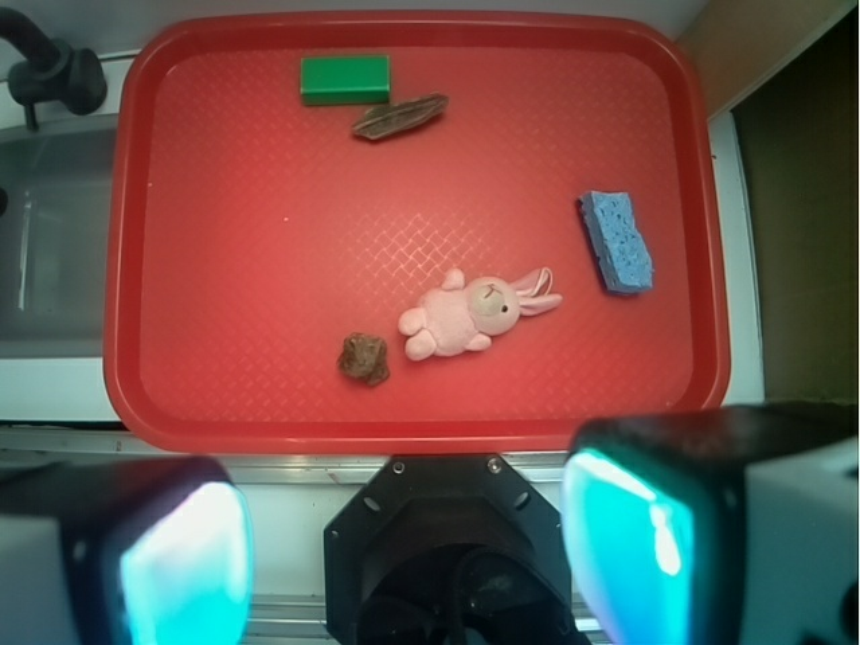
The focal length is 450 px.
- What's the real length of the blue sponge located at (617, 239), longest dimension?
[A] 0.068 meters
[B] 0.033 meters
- [A] 0.068 meters
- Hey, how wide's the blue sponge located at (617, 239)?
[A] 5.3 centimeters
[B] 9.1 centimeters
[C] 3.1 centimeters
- [C] 3.1 centimeters
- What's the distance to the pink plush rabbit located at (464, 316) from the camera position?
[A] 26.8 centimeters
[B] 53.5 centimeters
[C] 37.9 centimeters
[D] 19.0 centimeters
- [A] 26.8 centimeters
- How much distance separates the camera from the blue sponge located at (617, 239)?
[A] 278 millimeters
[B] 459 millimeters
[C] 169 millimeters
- [A] 278 millimeters
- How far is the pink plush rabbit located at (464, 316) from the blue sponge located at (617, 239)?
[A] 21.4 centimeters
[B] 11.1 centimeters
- [B] 11.1 centimeters
